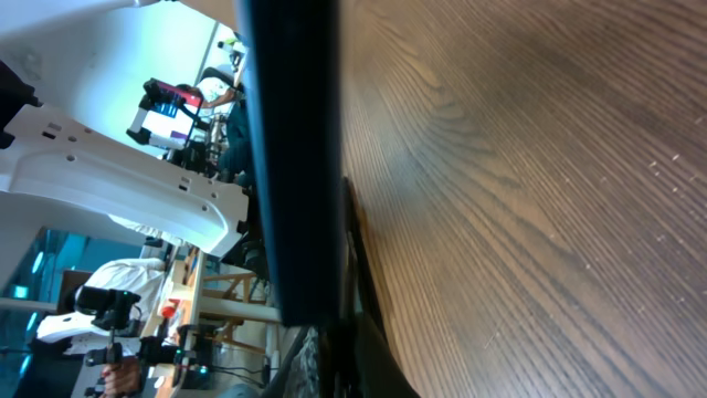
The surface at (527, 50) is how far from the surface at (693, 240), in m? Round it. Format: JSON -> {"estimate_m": 0.21}
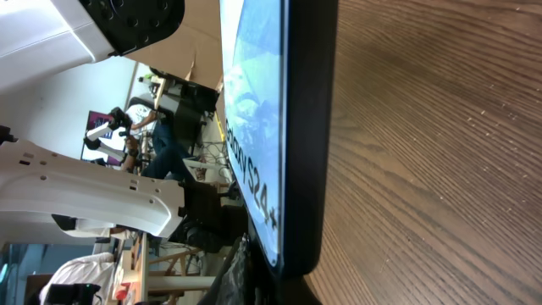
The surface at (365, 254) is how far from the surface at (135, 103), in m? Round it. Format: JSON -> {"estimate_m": 3.81}
